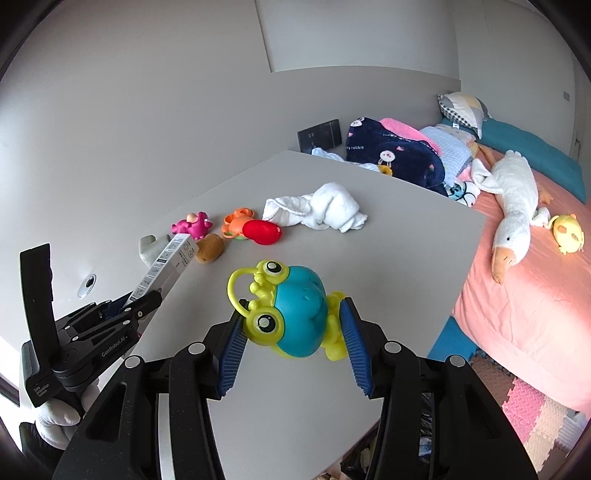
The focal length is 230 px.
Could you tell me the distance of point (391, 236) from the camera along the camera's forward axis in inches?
10.80

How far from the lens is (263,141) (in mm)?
510

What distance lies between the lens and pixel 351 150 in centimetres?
61.5

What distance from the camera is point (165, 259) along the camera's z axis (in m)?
0.227

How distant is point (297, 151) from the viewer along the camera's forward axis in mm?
590

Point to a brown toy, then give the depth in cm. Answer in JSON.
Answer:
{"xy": [210, 247], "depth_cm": 28.5}

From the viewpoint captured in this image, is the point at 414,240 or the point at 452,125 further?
the point at 452,125

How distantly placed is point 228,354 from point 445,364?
82 millimetres

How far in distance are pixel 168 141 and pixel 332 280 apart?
400 mm

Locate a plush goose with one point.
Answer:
(513, 206)

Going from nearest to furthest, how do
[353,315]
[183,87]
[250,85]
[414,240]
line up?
1. [353,315]
2. [414,240]
3. [183,87]
4. [250,85]

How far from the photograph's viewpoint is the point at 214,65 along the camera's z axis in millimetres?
334

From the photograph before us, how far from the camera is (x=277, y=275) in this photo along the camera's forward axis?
0.116 metres

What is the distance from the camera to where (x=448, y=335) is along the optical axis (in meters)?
0.795

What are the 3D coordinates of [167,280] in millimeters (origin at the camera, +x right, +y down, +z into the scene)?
(-141, 35, 221)

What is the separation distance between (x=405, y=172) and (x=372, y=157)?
11.0 cm

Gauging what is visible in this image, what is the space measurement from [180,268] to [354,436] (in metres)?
0.244

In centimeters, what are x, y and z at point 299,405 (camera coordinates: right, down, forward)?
(0.3, 13.0, 15.5)

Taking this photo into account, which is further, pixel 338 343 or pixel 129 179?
pixel 129 179

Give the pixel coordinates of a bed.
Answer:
[535, 295]

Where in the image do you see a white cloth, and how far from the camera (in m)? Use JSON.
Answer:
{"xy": [325, 208], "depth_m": 0.269}
